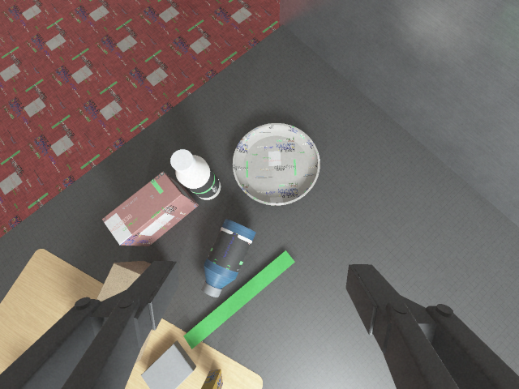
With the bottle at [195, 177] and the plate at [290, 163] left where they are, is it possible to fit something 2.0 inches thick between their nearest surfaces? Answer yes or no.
no
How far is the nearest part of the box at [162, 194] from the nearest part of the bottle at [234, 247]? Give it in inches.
2.5 inches
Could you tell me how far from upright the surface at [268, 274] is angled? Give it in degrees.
90 degrees
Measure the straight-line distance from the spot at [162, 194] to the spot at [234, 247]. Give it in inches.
5.3 inches
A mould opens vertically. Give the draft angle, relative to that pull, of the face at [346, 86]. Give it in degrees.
89 degrees
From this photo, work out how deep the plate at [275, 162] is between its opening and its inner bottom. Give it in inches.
0.6 inches
